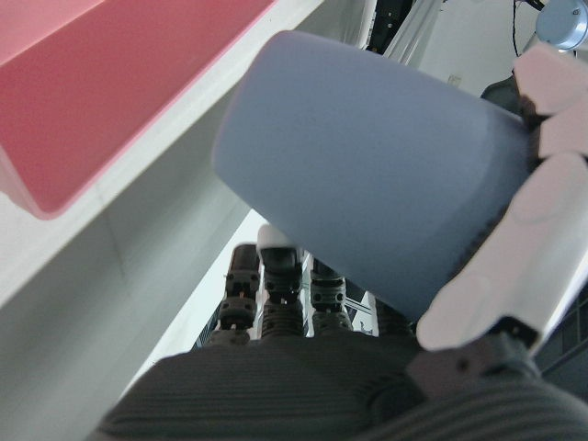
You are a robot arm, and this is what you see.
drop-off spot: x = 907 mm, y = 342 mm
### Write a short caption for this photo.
Robotic hand beside a blue-grey cup

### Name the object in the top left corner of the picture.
A pink bin or tray

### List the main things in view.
A robotic hand with black and white fingers, a blue-grey cup, a pink bin or tray, and a white surface are in view.

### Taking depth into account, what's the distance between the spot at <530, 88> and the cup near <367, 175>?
4.3 cm.

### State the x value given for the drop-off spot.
The x value for the drop-off spot is 907 mm.

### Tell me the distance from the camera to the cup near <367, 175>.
10.9 cm.

